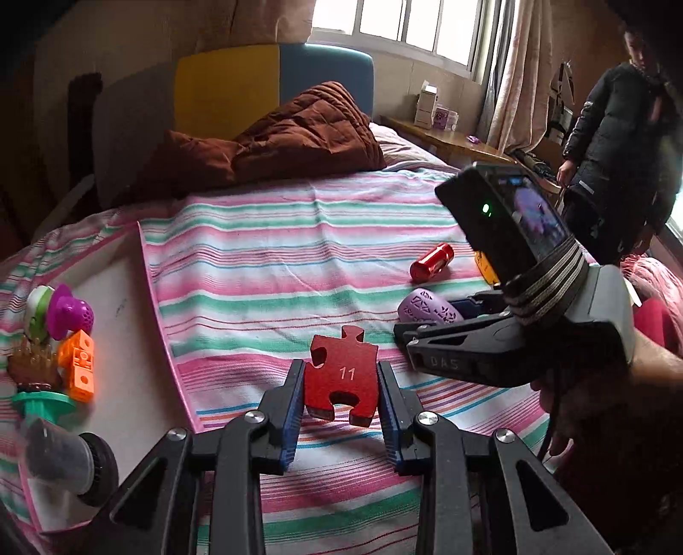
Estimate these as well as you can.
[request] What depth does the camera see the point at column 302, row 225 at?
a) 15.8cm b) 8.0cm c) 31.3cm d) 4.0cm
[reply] c
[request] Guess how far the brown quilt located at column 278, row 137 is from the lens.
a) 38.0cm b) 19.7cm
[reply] a
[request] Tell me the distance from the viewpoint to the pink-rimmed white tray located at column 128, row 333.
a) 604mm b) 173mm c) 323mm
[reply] b
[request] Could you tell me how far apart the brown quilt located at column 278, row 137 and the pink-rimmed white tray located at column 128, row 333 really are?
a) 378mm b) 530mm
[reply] a
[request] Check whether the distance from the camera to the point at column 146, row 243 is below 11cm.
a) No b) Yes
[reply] a
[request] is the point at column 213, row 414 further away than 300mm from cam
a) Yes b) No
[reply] b
